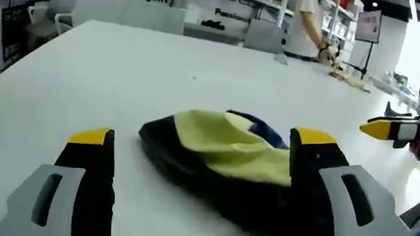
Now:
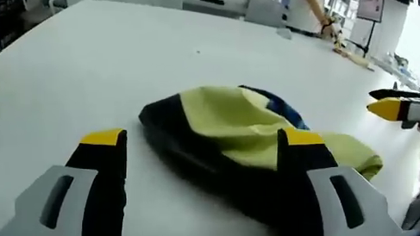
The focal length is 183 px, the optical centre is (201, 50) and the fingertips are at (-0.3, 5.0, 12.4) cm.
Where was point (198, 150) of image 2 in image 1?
[188, 162]
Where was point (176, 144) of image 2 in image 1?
[170, 158]
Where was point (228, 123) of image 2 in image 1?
[214, 141]
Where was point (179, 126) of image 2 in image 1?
[173, 142]
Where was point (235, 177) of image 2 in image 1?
[217, 184]
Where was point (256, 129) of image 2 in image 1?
[236, 147]
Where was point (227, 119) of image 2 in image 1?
[212, 137]
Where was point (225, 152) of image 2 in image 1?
[209, 164]
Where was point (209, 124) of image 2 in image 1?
[197, 141]
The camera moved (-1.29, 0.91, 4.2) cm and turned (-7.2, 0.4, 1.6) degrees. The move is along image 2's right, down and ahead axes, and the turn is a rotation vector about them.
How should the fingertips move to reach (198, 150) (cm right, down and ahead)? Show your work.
In image 1: (188, 162)
Lens distortion: too large to triangulate
Depth: about 16.5 cm
Right of the camera: about -0.3 cm
Down from the camera: about 10.1 cm
Offset = (right, down, depth) - fingertips = (-0.3, 10.1, 16.5) - (-0.3, 5.0, 12.4) = (0.0, 5.1, 4.1) cm
If I closed now, would that point be between the fingertips? no
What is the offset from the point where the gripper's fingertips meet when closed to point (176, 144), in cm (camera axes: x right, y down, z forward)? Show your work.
In image 1: (170, 158)
Lens distortion: too large to triangulate
Depth: about 16.4 cm
Right of the camera: about -2.5 cm
Down from the camera: about 9.3 cm
Offset = (right, down, depth) - fingertips = (-2.5, 9.3, 16.4) - (-0.3, 5.0, 12.4) = (-2.2, 4.3, 4.0) cm
If I closed now, would that point be between the fingertips? no
